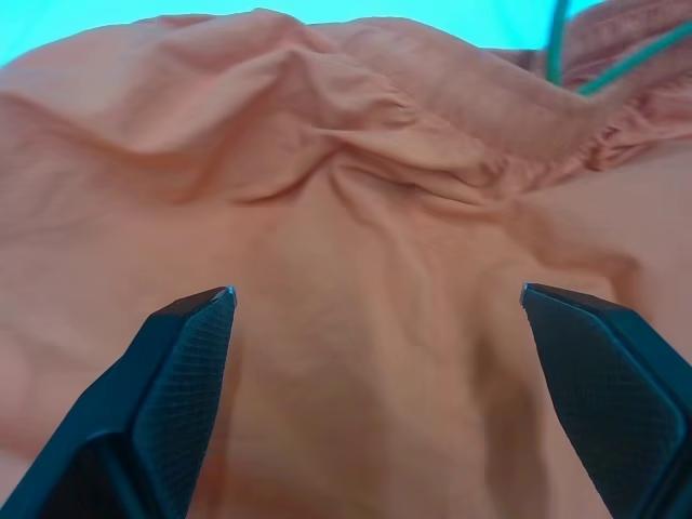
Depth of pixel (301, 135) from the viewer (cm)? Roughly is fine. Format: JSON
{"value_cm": 14}
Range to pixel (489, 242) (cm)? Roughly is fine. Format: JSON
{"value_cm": 13}
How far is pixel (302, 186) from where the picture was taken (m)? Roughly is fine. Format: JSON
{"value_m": 0.14}
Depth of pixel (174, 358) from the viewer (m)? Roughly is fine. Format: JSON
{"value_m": 0.07}
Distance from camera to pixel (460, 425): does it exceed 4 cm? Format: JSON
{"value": true}
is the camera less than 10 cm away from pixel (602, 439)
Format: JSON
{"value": true}
